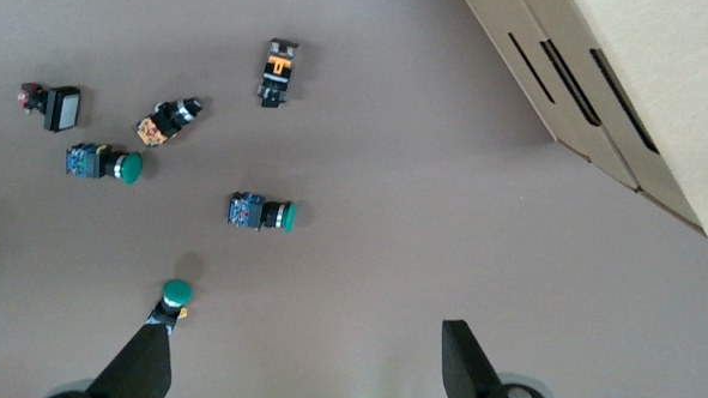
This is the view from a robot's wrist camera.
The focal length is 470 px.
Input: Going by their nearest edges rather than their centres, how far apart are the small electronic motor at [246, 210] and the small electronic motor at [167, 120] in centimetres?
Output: 10.0
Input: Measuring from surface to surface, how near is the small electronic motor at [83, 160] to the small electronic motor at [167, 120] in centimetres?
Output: 2.3
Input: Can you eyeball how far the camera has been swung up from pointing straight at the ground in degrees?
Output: 23
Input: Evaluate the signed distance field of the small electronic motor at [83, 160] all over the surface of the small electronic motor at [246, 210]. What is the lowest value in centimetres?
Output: 11.2
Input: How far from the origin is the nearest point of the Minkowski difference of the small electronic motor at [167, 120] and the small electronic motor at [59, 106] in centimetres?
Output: 7.5
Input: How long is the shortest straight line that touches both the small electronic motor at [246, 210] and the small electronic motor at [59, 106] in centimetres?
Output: 20.4
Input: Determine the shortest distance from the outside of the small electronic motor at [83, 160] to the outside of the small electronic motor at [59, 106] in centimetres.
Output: 2.1
